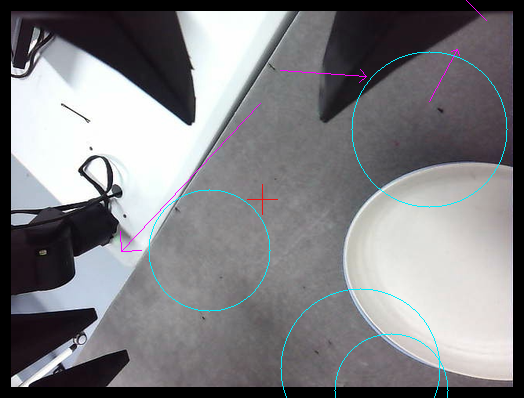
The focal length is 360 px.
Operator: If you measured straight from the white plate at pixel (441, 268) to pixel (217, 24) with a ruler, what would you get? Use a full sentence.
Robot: A string stretched from the white plate at pixel (441, 268) to pixel (217, 24) would measure 32 cm.
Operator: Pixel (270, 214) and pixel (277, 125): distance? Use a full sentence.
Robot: In the real scene, pixel (270, 214) and pixel (277, 125) are separated by 10 cm, point to point.
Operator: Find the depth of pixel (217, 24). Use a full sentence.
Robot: The z-distance from the camera to pixel (217, 24) is 36 cm.
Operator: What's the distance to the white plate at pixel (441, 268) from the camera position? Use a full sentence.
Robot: The image puts the white plate at pixel (441, 268) at a depth of 33 cm.
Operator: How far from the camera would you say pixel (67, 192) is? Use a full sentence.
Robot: Pixel (67, 192) is at a depth of 56 cm.
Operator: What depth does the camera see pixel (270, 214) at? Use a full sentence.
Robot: The camera's distance to pixel (270, 214) comes out to 40 cm.
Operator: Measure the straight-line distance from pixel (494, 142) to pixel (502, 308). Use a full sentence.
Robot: Measured point to point, pixel (494, 142) and pixel (502, 308) are 15 cm apart.
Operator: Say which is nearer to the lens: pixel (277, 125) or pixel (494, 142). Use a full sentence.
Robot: Of pixel (277, 125) and pixel (494, 142), nearest the camera position is pixel (494, 142).
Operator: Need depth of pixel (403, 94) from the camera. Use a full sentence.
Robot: In camera coordinates, pixel (403, 94) has a depth of 31 cm.
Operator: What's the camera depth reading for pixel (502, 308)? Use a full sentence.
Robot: Pixel (502, 308) is at a depth of 31 cm.
